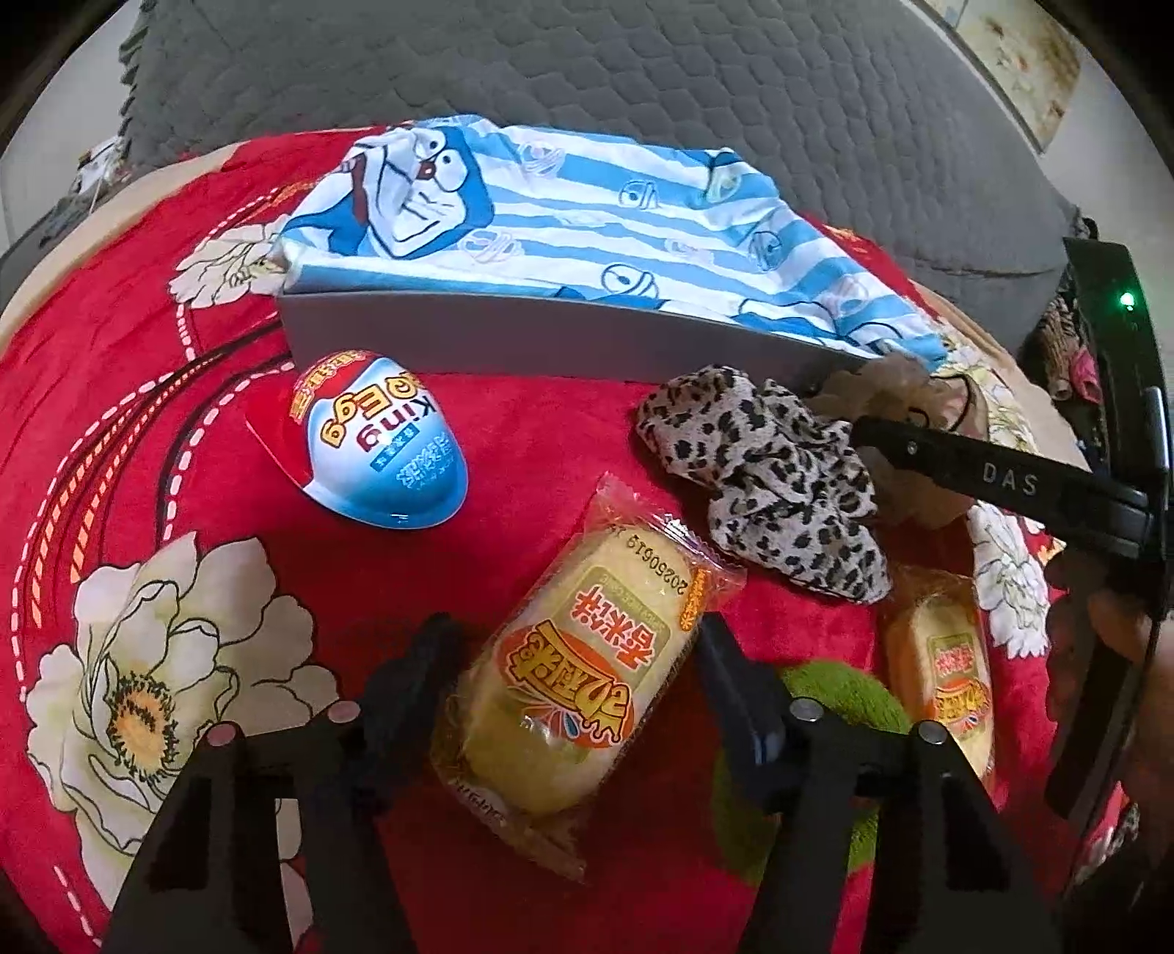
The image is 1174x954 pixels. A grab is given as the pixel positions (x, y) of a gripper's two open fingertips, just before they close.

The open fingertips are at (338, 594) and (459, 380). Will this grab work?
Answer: Yes

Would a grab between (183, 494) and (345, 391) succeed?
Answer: No

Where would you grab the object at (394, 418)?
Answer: [[298, 538], [454, 412]]

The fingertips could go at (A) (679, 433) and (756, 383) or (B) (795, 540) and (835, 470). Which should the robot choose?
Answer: A

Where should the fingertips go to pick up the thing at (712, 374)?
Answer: [[675, 447], [755, 374]]

